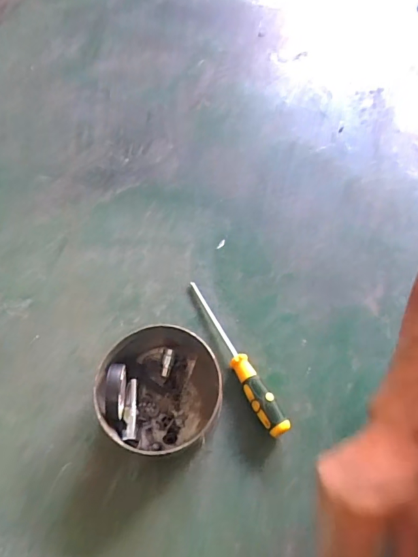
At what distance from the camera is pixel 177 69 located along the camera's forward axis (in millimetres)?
1032

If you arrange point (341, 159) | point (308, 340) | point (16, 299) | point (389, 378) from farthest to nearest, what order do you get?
point (341, 159) → point (16, 299) → point (308, 340) → point (389, 378)

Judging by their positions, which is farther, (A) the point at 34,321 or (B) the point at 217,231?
(B) the point at 217,231

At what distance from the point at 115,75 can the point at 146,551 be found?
926 mm

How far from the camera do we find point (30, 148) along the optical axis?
83.0cm

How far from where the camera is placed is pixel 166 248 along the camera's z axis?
66.7 centimetres

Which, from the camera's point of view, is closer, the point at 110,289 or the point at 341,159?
the point at 110,289

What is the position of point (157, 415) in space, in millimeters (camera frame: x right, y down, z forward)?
(-67, 177, 527)

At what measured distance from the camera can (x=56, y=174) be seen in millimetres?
777

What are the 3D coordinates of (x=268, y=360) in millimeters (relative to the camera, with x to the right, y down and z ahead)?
(83, 114, 565)

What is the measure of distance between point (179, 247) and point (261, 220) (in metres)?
0.143

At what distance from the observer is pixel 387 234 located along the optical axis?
2.158ft

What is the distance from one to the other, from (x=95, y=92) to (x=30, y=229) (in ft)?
1.269

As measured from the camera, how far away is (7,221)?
70.8cm

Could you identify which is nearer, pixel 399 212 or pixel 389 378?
pixel 389 378

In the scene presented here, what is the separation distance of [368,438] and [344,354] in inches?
9.39

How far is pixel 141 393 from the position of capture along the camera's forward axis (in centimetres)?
54.9

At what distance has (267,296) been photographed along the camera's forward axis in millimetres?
617

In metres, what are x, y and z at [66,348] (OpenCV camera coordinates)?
(-0.207, 0.102, 0.589)

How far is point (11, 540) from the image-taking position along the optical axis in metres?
0.477

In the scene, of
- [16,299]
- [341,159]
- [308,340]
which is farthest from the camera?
[341,159]

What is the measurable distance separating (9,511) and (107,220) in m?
0.440

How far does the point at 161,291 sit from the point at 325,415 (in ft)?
0.968
